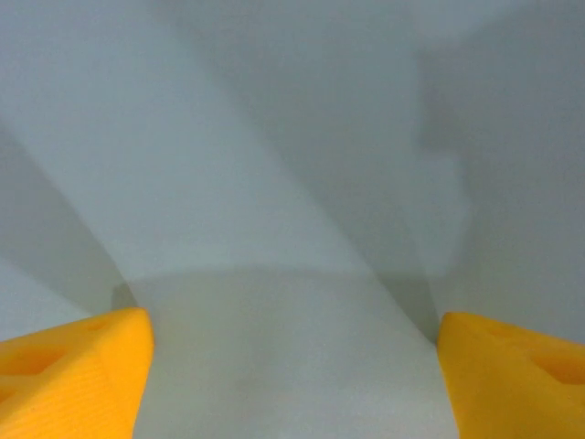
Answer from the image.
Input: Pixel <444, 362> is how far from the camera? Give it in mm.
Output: Roughly 90 millimeters from the viewpoint.
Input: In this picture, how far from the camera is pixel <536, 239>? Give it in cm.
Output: It's 8.9 centimeters away.
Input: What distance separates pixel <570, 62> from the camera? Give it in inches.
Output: It's 3.2 inches away.
